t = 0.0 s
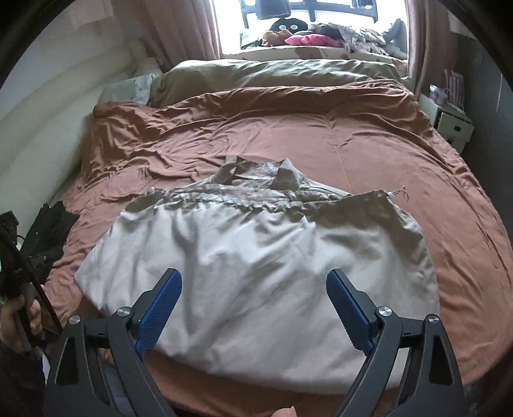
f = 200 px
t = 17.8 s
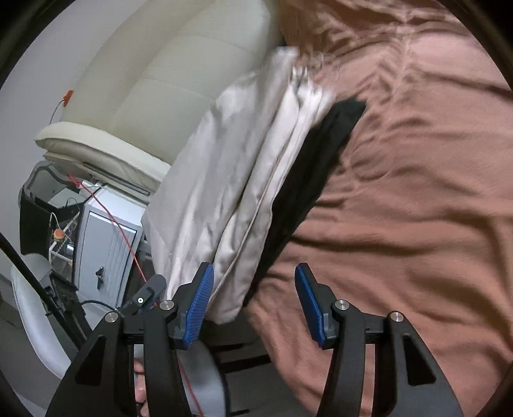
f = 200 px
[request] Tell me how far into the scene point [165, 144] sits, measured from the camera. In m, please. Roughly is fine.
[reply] about 0.71 metres
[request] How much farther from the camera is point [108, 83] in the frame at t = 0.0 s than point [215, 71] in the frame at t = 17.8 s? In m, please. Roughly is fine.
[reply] 0.30 metres
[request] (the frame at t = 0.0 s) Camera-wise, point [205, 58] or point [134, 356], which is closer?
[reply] point [134, 356]
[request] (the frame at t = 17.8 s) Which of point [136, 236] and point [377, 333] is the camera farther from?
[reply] point [136, 236]
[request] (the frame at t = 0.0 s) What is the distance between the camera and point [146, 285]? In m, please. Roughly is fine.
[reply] about 0.29 metres
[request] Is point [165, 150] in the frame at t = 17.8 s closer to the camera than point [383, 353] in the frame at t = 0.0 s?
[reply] no
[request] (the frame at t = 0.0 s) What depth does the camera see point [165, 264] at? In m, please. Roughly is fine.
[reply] about 0.32 metres
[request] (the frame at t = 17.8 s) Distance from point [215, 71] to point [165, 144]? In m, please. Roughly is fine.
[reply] about 0.36 metres
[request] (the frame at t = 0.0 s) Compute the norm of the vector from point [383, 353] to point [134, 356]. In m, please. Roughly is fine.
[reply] about 0.09 metres
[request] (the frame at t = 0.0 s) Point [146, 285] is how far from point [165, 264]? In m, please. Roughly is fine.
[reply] about 0.05 metres
